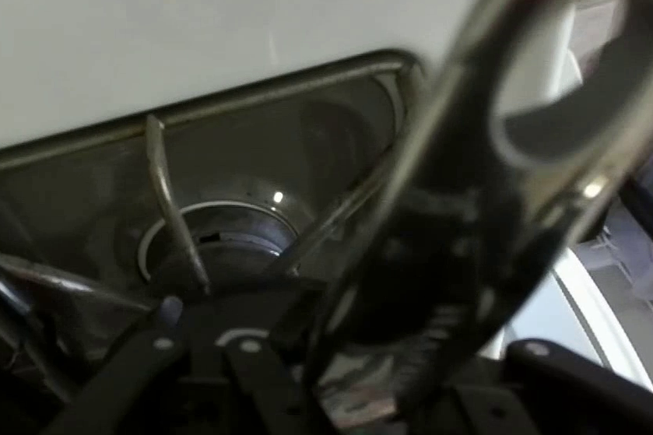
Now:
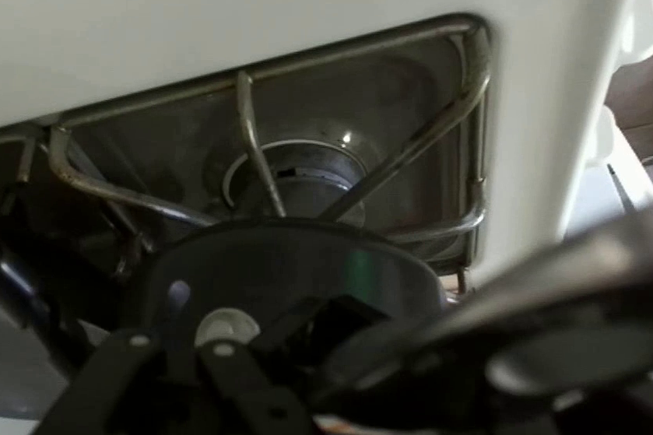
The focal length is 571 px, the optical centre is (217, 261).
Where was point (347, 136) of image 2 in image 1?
[276, 197]
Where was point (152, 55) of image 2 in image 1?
[44, 96]
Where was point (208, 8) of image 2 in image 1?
[107, 39]
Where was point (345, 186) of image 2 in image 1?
[276, 251]
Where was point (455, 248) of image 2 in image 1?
hidden
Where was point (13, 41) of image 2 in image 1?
out of view
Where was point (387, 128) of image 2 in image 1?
[319, 186]
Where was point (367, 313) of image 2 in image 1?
moved
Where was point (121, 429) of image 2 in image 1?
on the gripper
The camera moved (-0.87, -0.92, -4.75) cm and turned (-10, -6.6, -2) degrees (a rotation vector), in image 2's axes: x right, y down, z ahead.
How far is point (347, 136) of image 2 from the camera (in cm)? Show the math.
Same point in image 1: (276, 197)
Lens distortion: small
Without the rotation = (276, 197) rotated by (10, 6.6, 2) degrees = (351, 94)
Shift in y = 94 - 136 = -42 px
Pixels from centre = 94 - 261 = -167 px
Depth = (focal length * move down - pixels from centre * move ahead) / shift = (571 * (-0.92) - (-167) * (-4.75)) / (-42) = (-525.32 - 793.25) / (-42) = -1318.57 / (-42) = 31.4 cm
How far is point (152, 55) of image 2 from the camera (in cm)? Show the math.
Same point in image 1: (44, 96)
Lens distortion: small
Without the rotation = (44, 96) rotated by (10, 6.6, 2) degrees = (112, -18)
Shift in y = -18 - 55 = -73 px
Pixels from centre = -18 - 261 = -279 px
Depth = (focal length * move down - pixels from centre * move ahead) / shift = (571 * (-0.92) - (-279) * (-4.75)) / (-73) = (-525.32 - 1325.25) / (-73) = -1850.57 / (-73) = 25.4 cm
